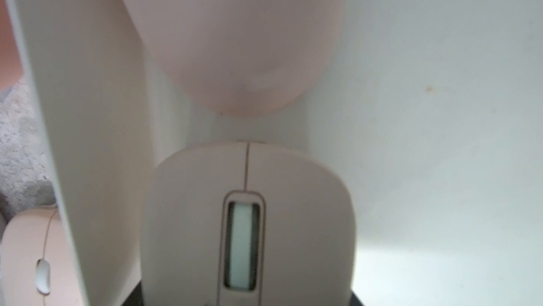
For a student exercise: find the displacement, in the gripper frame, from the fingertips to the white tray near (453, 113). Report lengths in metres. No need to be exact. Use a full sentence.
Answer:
The fingertips need to go 0.07 meters right, 0.06 meters up and 0.01 meters forward.
